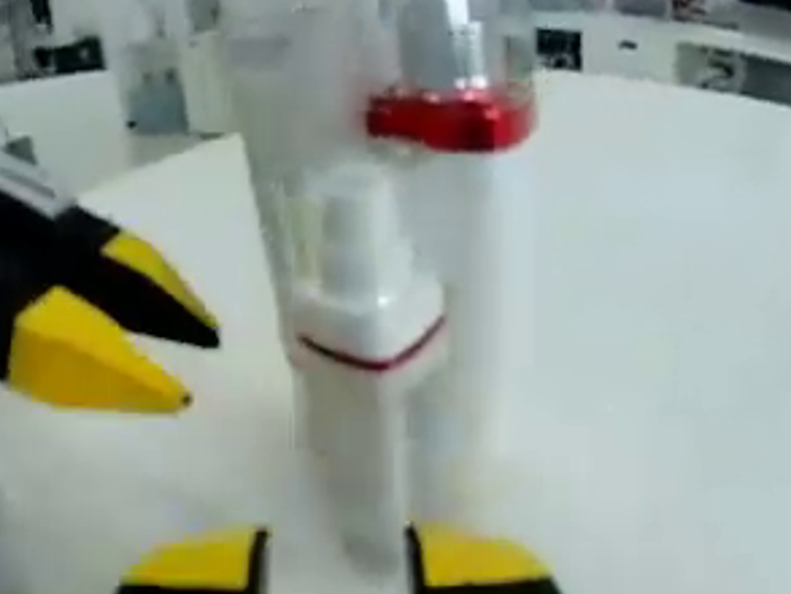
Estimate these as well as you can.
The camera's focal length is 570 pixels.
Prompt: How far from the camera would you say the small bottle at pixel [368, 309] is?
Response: ~12 centimeters

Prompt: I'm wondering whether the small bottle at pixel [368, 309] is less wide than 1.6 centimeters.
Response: no

